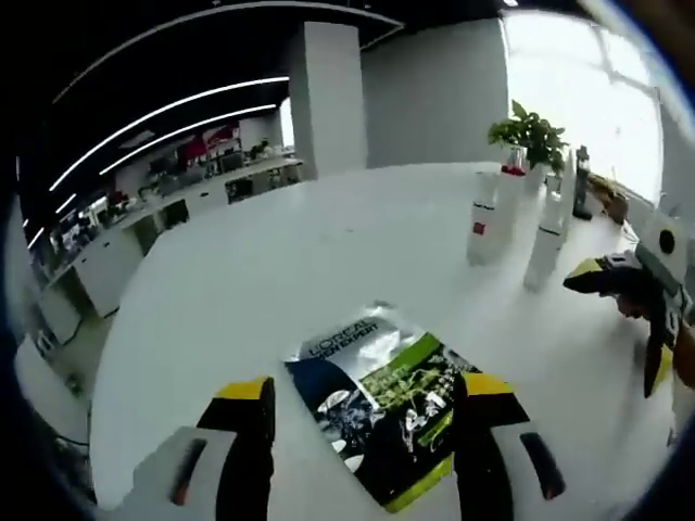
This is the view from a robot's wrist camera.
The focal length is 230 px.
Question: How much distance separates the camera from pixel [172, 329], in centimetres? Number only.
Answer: 22.0

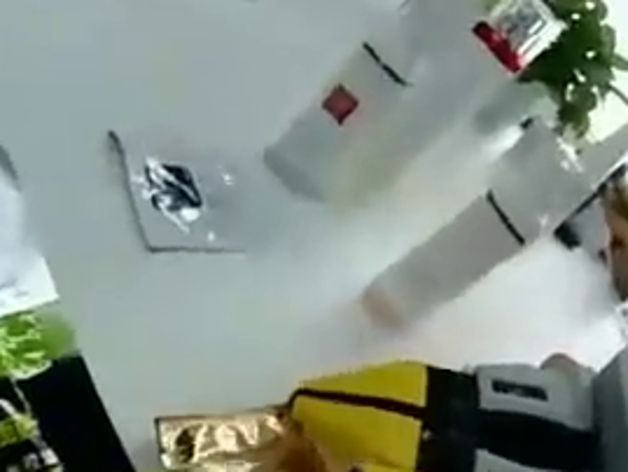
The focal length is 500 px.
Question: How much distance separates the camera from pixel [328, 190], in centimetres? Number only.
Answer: 27.9

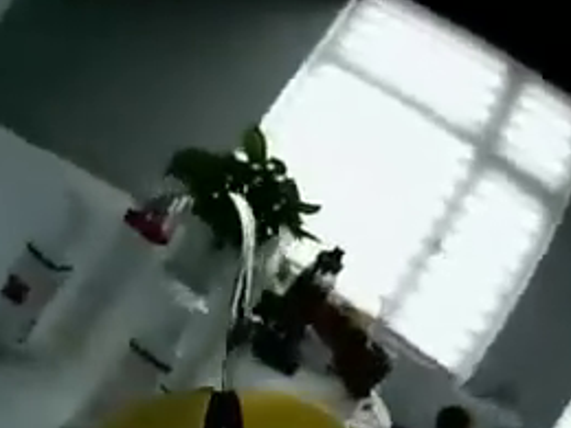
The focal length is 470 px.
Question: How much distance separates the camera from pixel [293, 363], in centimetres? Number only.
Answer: 82.3

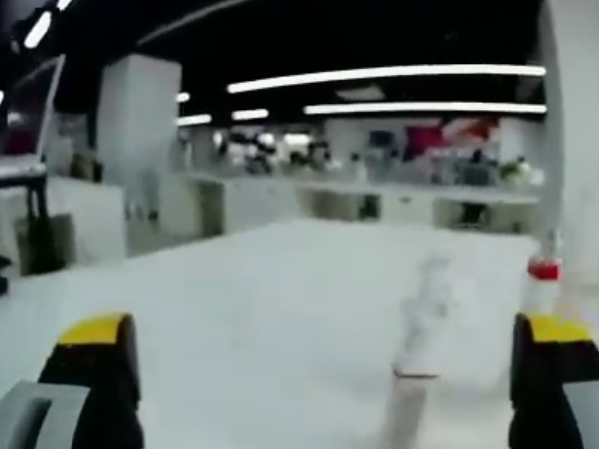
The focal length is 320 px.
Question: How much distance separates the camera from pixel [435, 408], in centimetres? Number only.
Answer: 19.7

